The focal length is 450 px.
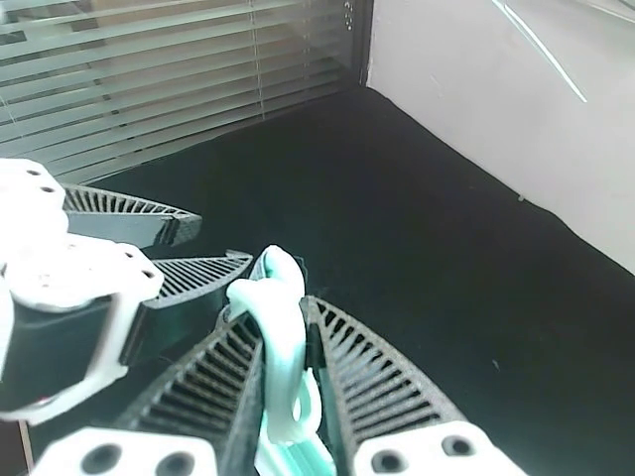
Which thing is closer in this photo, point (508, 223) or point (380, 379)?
point (380, 379)

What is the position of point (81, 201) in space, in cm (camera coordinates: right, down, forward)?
(-9.2, -1.2, 18.1)

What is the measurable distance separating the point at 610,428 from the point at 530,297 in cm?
13.5

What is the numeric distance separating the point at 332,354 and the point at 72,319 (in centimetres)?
7.1

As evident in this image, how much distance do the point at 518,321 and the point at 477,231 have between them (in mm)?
122

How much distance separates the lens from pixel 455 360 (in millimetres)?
408

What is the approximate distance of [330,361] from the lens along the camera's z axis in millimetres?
103

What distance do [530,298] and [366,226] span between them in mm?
186

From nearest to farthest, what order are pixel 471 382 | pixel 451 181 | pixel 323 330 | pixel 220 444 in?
pixel 220 444
pixel 323 330
pixel 471 382
pixel 451 181

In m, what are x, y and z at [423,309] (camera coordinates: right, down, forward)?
(0.109, 0.078, 0.445)

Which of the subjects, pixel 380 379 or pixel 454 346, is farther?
pixel 454 346

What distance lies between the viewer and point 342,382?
0.314 feet

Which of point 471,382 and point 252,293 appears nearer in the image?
point 252,293

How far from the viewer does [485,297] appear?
0.460m

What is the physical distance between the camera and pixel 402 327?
0.429 m

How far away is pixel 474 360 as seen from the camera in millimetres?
409

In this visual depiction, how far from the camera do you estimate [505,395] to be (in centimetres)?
38.7

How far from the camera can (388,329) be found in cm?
42.5

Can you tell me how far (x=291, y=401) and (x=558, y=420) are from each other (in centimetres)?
34.4

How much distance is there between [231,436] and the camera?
8.6 cm

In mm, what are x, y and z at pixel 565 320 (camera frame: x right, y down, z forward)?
(246, 87, 441)

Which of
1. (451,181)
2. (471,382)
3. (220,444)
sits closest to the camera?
(220,444)

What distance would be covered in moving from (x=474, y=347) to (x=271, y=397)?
1.136 feet
